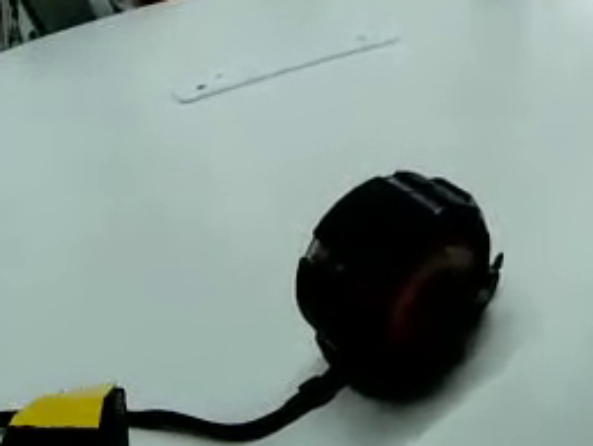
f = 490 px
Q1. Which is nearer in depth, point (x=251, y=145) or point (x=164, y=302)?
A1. point (x=164, y=302)

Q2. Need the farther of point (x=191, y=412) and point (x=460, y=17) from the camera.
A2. point (x=460, y=17)

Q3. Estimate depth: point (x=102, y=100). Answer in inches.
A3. 21.3

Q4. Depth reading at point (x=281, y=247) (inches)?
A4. 11.8

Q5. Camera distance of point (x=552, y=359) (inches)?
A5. 8.0

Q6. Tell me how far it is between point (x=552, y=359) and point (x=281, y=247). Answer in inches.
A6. 6.6

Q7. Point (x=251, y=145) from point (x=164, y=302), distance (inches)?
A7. 6.8

